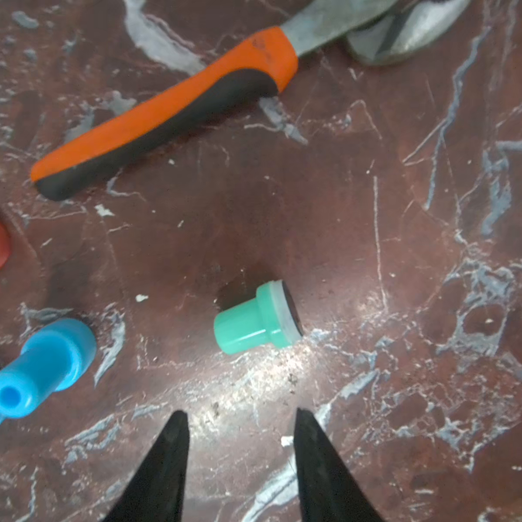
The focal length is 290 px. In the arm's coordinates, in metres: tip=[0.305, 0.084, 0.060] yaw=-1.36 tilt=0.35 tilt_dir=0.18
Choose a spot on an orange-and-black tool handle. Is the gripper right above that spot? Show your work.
Orange-and-black tool handle: pixel (252, 73)
Going straight down, the gripper lands at: (241, 356)
Gap right in the picture ≈ 0.003 m
Gap up in the picture ≈ 0.112 m
Picture right, in the arm's axes = (cos(yaw), sin(yaw)) = (cos(-1.36), sin(-1.36)) = (0.209, -0.978)
Picture up, in the arm's axes = (-sin(yaw), cos(yaw)) = (0.978, 0.209)
Move = gap right × picture right + gap up × picture up = 0.003 × (0.209, -0.978) + 0.112 × (0.978, 0.209) = (0.110, 0.020) m
New position = tip + move = (0.305, 0.084) + (0.110, 0.020) = (0.415, 0.104) m
Distance to move = √(0.110² + 0.020²) = 0.112 m
Lined up (within 0.02 m)? 0.112 ≥ 0.02, so no
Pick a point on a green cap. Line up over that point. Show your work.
Green cap: pixel (257, 322)
Going straight down, the gripper lands at: (241, 356)
Gap right in the picture ≈ 0.006 m
Gap up in the picture ≈ 0.023 m
Picture right, in the arm's axes = (cos(yaw), sin(yaw)) = (cos(-1.36), sin(-1.36)) = (0.209, -0.978)
Picture up, in the arm's axes = (-sin(yaw), cos(yaw)) = (0.978, 0.209)
Move = gap right × picture right + gap up × picture up = 0.006 × (0.209, -0.978) + 0.023 × (0.978, 0.209) = (0.024, -0.001) m
New position = tip + move = (0.305, 0.084) + (0.024, -0.001) = (0.329, 0.083) m
Distance to move = √(0.024² + (-0.001)²) = 0.024 m
Lined up to begin with (within 0.02 m)? 0.024 ≥ 0.02, so no
